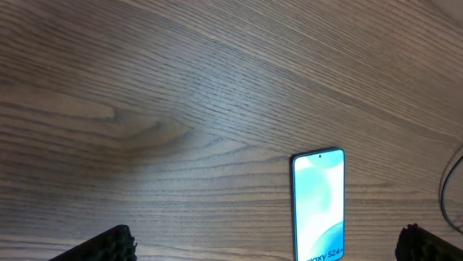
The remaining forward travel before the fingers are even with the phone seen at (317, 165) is 8.1 inches.
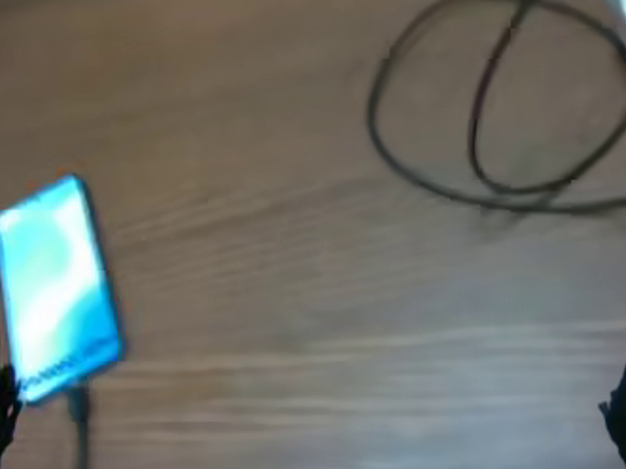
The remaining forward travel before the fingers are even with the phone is 9.8 inches.
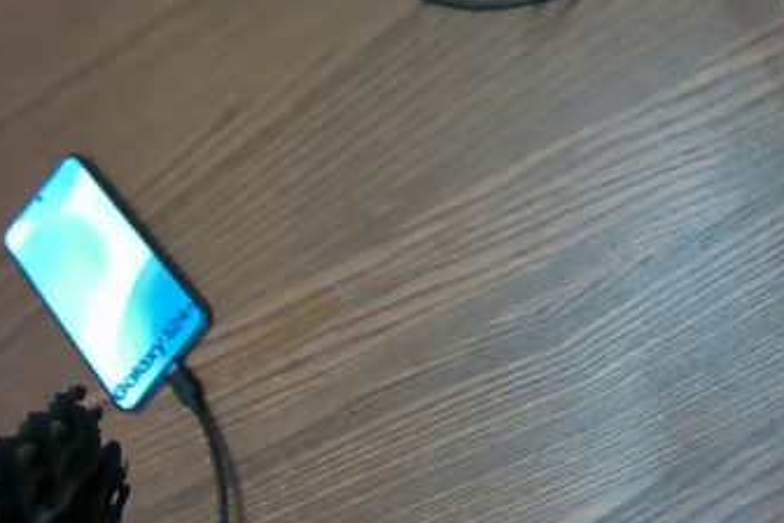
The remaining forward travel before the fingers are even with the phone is 11.6 inches.
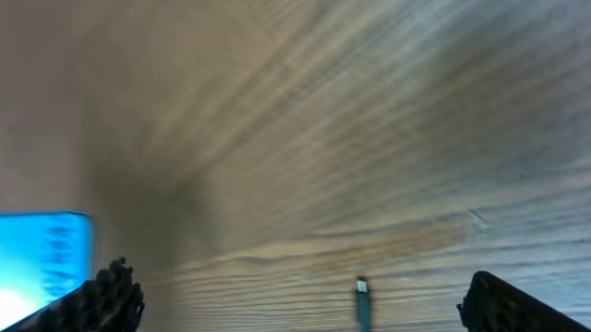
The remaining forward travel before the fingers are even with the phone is 2.7 inches.
